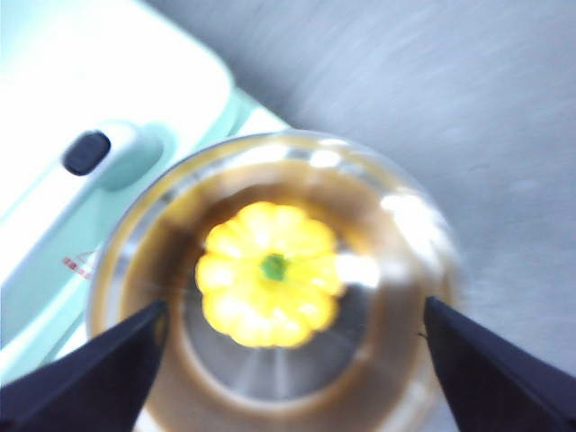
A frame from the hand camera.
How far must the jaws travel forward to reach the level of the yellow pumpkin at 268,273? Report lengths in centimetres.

7.2 cm

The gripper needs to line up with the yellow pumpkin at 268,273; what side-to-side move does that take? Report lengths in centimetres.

1.4 cm to the left

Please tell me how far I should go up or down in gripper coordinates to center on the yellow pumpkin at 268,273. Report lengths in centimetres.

2.7 cm down

